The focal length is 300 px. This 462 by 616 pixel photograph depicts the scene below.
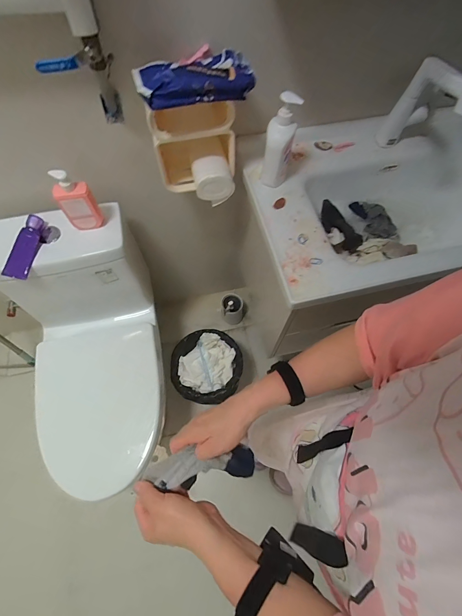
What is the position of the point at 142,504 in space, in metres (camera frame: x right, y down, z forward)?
(-0.114, 0.255, 0.393)

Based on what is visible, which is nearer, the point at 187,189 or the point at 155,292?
the point at 187,189

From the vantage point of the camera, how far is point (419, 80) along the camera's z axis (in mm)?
719

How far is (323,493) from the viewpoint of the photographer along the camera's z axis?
42.8 centimetres

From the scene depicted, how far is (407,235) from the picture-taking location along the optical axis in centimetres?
90.0

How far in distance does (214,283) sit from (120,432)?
2.552 feet

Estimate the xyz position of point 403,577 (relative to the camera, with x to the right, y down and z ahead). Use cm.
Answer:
(13.2, 20.5, 23.0)

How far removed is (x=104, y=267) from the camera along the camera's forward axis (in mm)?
839

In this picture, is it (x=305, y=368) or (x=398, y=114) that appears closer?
(x=305, y=368)

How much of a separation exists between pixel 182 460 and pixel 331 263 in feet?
1.62

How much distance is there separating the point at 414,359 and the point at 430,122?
97.3 cm

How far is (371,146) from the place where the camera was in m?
0.89

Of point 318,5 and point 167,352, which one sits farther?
point 167,352

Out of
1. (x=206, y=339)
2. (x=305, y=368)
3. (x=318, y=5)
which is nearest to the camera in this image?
(x=305, y=368)

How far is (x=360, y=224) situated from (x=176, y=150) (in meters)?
0.57

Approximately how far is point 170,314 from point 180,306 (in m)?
0.06

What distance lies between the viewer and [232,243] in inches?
49.30

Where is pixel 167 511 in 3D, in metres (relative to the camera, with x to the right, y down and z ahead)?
(-0.078, 0.249, 0.371)

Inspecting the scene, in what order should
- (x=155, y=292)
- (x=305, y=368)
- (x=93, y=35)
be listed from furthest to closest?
(x=155, y=292) → (x=93, y=35) → (x=305, y=368)

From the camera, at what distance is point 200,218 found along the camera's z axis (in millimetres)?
1133

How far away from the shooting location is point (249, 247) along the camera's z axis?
50.48 inches

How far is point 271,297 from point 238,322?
26.9 centimetres

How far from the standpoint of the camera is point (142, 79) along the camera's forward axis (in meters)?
0.55
